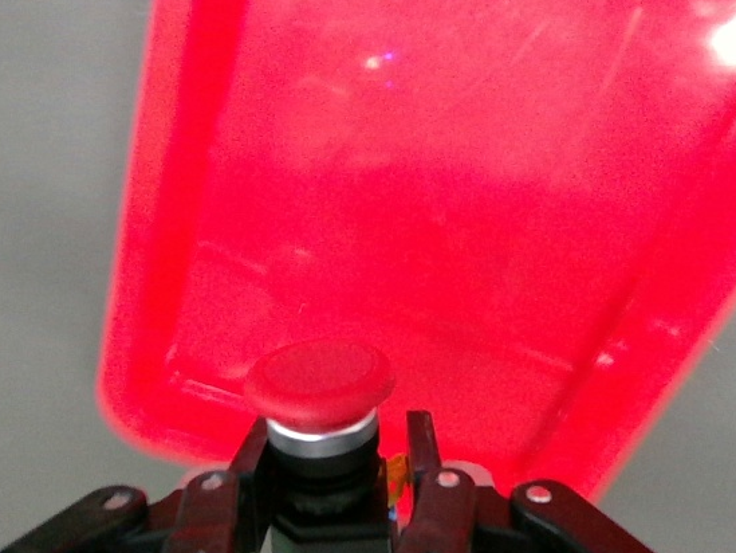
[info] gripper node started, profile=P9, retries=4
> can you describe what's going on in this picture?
a black gripper at the bottom of the view is around a button with a round red cap, a silver ring and a black body. behind it is a bright red plastic tray on a plain grey surface, and the tray looks empty in the part that's visible.
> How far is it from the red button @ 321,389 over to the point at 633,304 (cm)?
Estimated: 20 cm.
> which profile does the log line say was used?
the log line says the profile was P9.
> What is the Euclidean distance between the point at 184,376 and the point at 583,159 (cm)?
Just about 24 cm.
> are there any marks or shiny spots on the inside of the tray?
yes, it has some faint pale streaks and a few bright glints of reflected light.
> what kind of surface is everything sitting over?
it's a plain grey surface.
